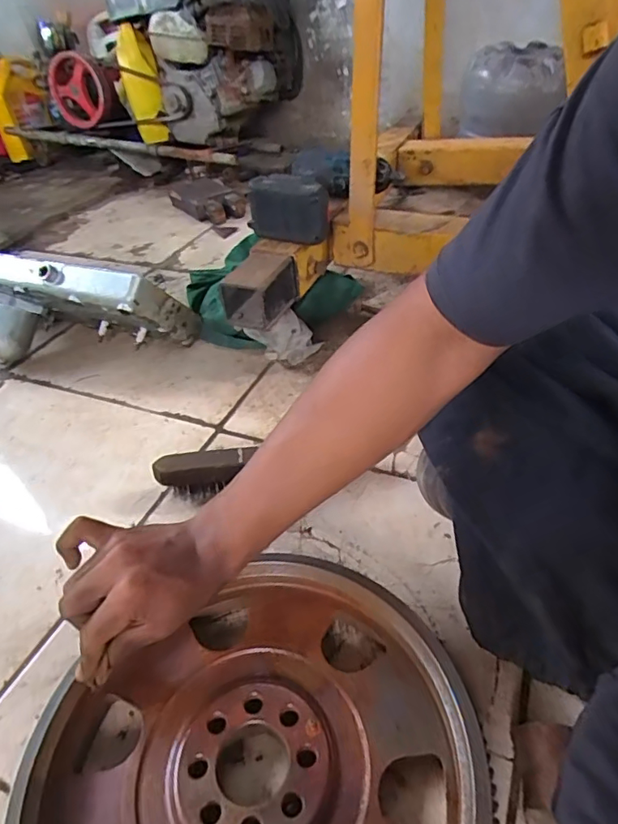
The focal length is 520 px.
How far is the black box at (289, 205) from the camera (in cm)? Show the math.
Endpoints: (250, 209), (328, 209)
Physical span ~ 10.8 cm
Span in the image = 328 - 250 = 78 px
Distance from the camera = focal length * physical span / span in the image = 520 * 10.8 / 78 = 72.0 cm
